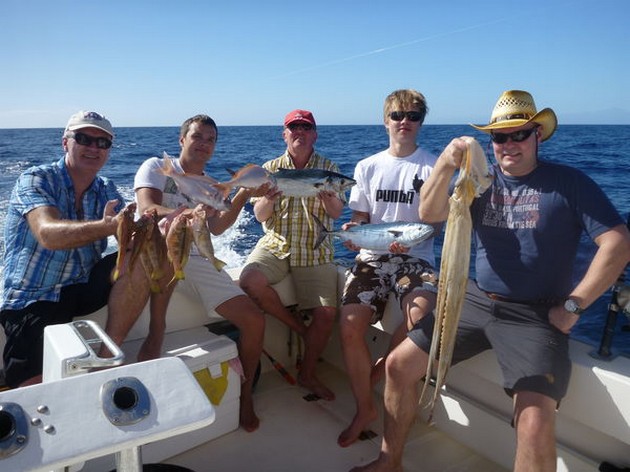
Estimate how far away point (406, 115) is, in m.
2.28
